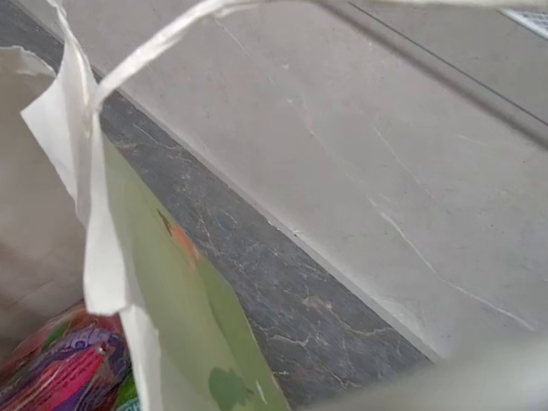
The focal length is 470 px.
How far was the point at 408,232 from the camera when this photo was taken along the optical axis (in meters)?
0.537

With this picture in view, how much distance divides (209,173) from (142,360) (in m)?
0.478

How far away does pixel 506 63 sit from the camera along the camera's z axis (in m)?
0.450

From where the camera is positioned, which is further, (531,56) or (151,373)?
(531,56)

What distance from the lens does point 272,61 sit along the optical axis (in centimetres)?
53.0

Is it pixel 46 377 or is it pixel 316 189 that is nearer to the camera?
pixel 46 377

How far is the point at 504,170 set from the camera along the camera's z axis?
0.480m

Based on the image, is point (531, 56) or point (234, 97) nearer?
point (531, 56)

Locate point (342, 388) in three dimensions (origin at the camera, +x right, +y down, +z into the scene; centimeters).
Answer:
(5.6, 15.5, 45.2)

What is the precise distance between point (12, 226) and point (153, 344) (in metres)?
0.132

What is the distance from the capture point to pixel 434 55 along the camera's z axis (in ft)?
1.534

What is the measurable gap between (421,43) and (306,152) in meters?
0.151

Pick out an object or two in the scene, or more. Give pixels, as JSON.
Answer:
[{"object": "cord handle", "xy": [527, 380]}]

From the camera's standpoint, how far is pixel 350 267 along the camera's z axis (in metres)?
0.577

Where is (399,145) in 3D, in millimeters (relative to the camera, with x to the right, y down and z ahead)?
(116, -56, 509)

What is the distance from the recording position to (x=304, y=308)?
494 millimetres

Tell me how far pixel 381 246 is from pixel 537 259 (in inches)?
5.23

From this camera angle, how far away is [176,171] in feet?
1.774
